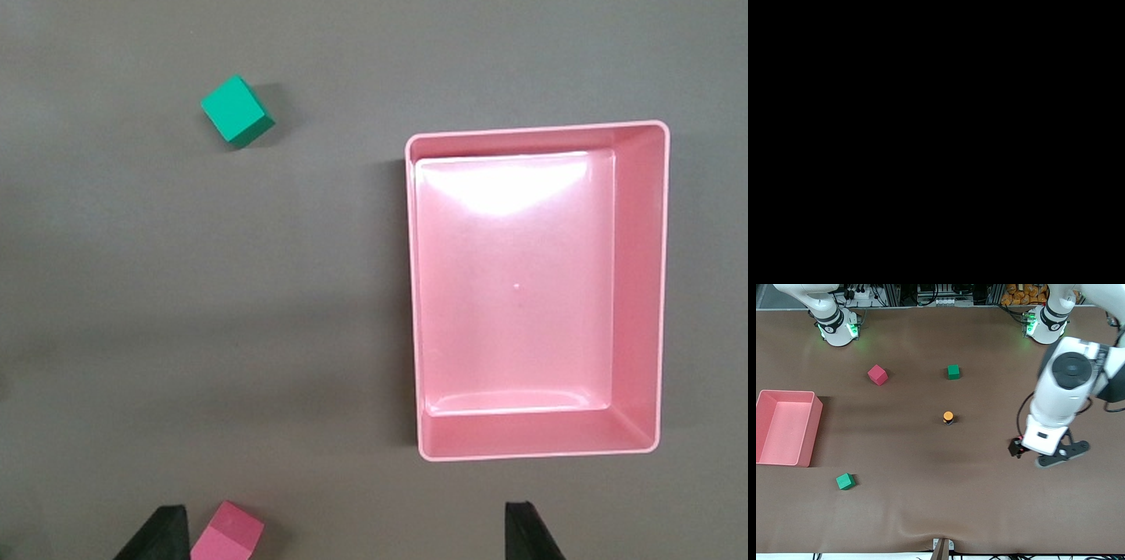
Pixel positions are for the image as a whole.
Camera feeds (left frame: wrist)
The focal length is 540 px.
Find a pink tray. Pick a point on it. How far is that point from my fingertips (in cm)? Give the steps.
Where the fingertips would meet: at (347, 510), depth ~ 16.4 cm
Pink tray: at (637, 292), depth ~ 55.4 cm
Ahead = object depth - fingertip depth = 55.4 - 16.4 = 39.0 cm
Right of the fingertips ~ 27.5 cm
Down from the fingertips ~ -8.3 cm
Straight-line distance = sqrt(ahead**2 + right**2 + down**2) = sqrt(39.0**2 + 27.5**2 + (-8.3)**2) = 48.4 cm
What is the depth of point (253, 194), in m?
0.603
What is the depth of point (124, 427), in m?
0.660
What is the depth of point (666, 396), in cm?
62.6
